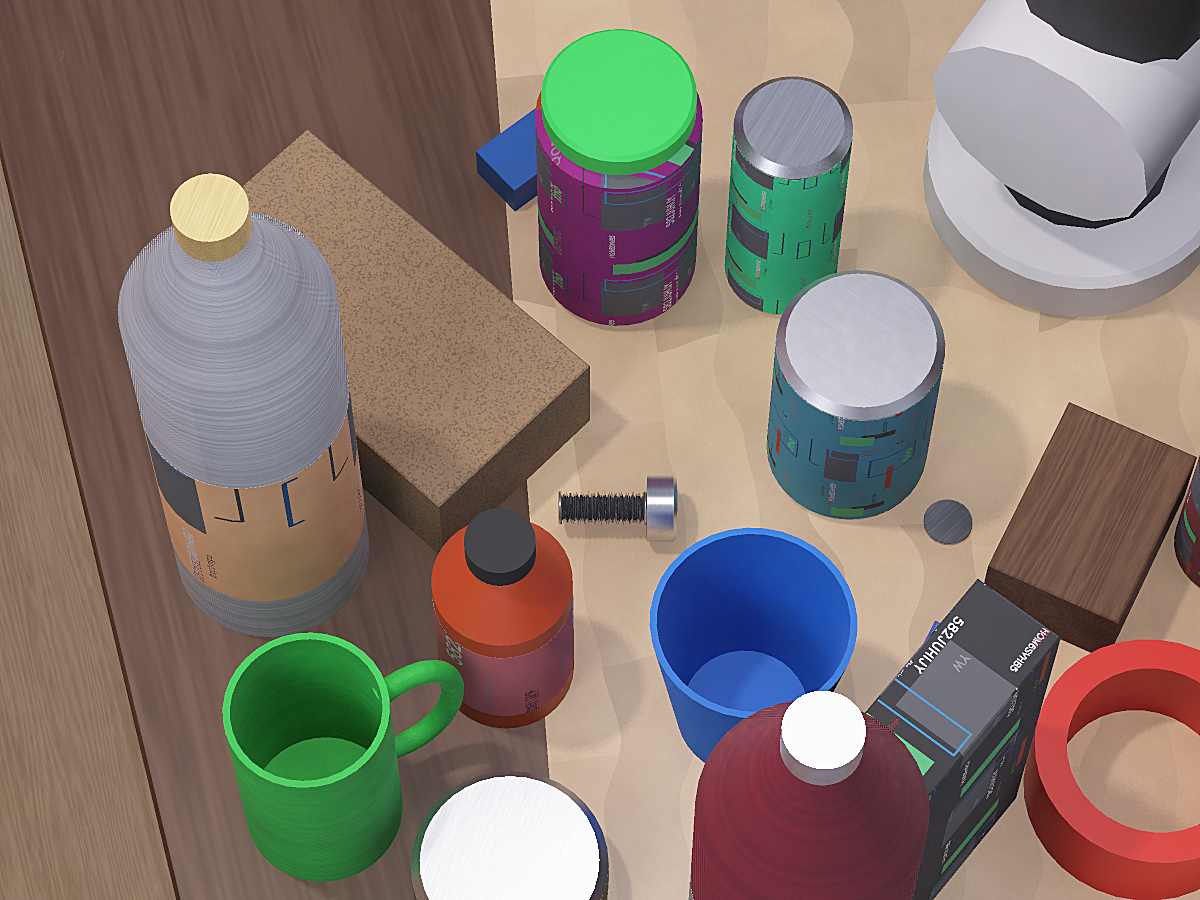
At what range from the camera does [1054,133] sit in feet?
5.37

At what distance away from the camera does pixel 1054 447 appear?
1.68 metres

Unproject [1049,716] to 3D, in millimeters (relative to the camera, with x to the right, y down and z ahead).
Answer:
(195, 115, 1614)

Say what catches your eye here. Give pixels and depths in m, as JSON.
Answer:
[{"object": "box", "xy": [426, 351], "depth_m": 1.684}, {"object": "mug", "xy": [319, 734], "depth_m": 1.653}]

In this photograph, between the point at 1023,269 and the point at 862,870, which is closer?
the point at 862,870

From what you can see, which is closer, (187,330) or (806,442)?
(187,330)

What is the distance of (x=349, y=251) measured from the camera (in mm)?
1707

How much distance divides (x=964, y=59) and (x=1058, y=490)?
198mm

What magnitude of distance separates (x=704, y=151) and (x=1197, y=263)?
0.24m

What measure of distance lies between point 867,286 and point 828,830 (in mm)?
354

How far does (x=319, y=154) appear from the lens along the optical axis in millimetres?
1729

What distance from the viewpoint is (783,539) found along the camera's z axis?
5.231 feet

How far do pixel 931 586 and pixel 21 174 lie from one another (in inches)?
18.90

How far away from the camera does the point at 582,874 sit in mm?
1596

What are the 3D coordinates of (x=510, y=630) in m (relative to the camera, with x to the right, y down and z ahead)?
(-0.038, 0.076, 1.576)

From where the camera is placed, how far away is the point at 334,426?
1546 mm

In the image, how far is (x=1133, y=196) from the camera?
1641mm

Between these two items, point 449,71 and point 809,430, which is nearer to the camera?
point 809,430
